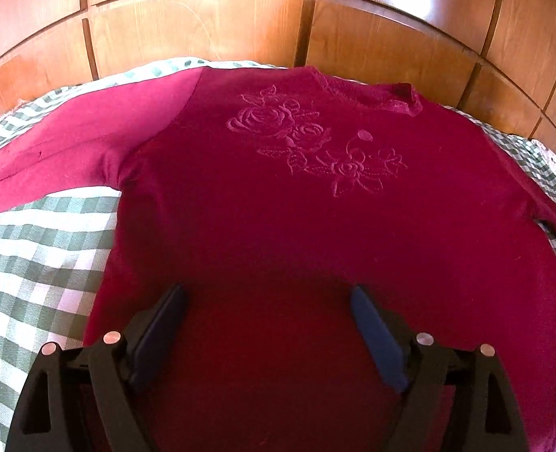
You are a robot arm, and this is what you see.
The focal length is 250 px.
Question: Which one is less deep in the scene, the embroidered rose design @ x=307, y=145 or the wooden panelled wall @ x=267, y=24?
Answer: embroidered rose design

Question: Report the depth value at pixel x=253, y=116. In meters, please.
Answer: 0.182

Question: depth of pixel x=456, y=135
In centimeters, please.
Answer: 22.3

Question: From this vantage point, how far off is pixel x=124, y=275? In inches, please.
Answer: 4.1

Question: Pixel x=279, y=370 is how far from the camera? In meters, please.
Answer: 0.089

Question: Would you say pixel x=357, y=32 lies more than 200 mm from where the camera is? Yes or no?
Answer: yes

